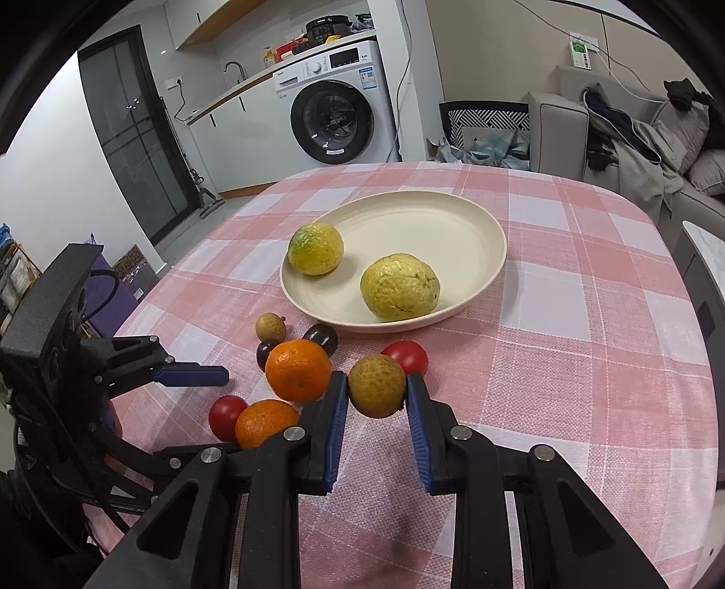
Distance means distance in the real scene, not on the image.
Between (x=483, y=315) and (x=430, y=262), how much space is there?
2.79 inches

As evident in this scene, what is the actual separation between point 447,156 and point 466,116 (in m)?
0.460

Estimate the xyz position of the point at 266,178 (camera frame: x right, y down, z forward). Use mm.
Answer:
(-774, -961, 1693)

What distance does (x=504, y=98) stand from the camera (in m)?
1.108

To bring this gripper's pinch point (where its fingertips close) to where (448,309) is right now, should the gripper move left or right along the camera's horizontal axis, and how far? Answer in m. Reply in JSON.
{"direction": "right", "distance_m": 0.043}

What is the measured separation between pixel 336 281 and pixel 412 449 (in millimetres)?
156

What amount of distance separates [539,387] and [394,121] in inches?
52.51

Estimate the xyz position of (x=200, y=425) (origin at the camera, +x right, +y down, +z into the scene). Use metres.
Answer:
(-0.135, 0.086, 0.170)

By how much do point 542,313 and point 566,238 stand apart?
0.118m

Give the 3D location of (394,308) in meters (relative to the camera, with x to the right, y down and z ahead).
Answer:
(0.011, -0.003, 0.166)

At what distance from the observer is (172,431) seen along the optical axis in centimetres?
16.9

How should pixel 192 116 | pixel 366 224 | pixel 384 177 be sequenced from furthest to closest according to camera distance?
pixel 192 116, pixel 384 177, pixel 366 224

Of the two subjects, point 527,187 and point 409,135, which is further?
point 409,135

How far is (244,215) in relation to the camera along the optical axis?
1.406 ft

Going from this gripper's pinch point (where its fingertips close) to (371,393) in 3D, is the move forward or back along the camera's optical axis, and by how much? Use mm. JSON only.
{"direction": "back", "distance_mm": 19}

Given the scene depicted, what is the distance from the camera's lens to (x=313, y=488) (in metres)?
0.066

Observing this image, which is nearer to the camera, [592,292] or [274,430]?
[274,430]

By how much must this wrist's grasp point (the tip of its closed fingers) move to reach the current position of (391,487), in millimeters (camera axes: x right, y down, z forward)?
(7, 55, -3)

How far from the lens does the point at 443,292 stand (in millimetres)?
208

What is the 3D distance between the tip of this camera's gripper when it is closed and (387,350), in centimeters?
3.3

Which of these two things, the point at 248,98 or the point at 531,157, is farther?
the point at 248,98

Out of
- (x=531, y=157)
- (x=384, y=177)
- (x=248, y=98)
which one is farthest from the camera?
(x=248, y=98)

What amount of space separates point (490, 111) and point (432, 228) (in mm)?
1555

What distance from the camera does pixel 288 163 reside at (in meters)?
1.521

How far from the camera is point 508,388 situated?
150mm

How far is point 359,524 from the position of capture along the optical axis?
11.4cm

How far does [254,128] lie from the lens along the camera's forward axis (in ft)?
4.548
